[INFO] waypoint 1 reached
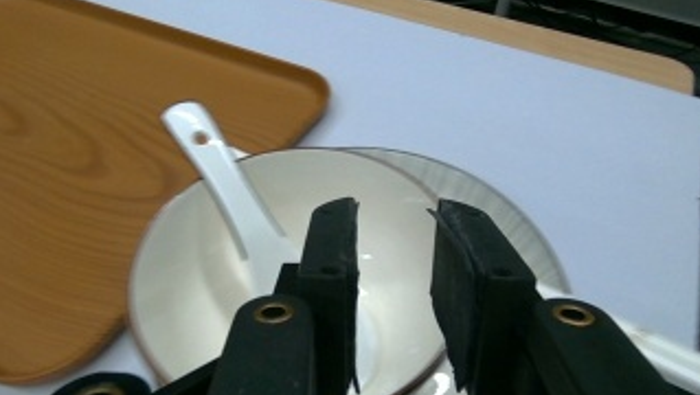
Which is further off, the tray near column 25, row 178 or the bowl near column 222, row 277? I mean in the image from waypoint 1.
The tray
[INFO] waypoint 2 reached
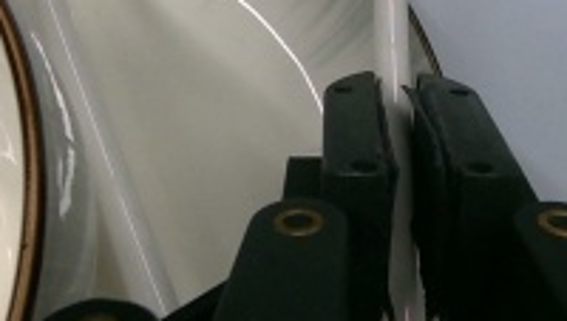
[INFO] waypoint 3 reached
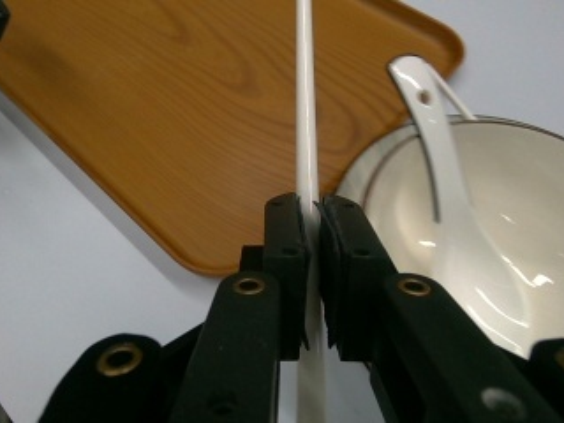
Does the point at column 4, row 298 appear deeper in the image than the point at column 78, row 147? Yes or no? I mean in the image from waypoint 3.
No
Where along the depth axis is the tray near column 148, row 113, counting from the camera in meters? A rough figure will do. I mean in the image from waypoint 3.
0.25 meters
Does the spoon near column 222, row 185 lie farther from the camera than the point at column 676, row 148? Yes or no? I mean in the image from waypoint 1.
No
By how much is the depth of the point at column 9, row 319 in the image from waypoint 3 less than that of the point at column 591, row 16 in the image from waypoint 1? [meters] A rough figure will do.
1.36 meters
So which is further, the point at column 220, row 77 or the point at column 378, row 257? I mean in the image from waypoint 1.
The point at column 220, row 77
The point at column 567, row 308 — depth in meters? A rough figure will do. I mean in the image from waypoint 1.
0.07 meters
